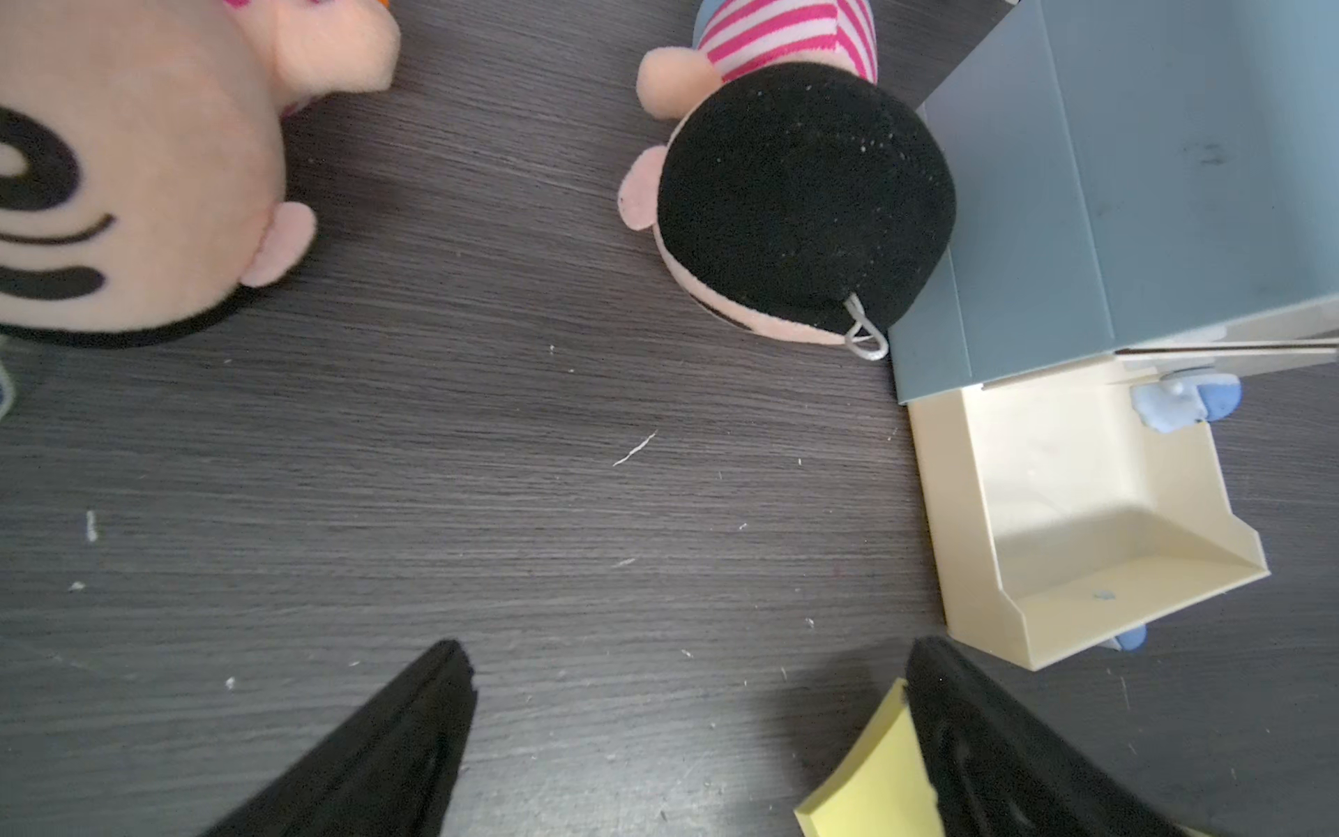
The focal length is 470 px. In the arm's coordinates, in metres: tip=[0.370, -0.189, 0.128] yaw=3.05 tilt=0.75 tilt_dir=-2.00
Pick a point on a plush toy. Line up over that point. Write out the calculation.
Plush toy: pixel (792, 199)
Going straight down, the gripper lands at: (604, 591)
Offset right in the image ≈ 0.042 m
Offset up in the image ≈ 0.120 m
Image right, in the arm's axes = (cos(yaw), sin(yaw)) = (cos(3.05), sin(3.05)) = (-0.996, 0.091)
Image up, in the arm's axes = (-sin(yaw), cos(yaw)) = (-0.091, -0.996)
Move = offset right * image right + offset up * image up = 0.042 * (-0.996, 0.091) + 0.120 * (-0.091, -0.996) = (-0.053, -0.116) m
New position = tip + move = (0.370, -0.189) + (-0.053, -0.116) = (0.317, -0.305) m
Length of the move = sqrt((-0.053)^2 + (-0.116)^2) = 0.128 m
Lined up to begin with (within 0.02 m)? 0.128 >= 0.02, so no
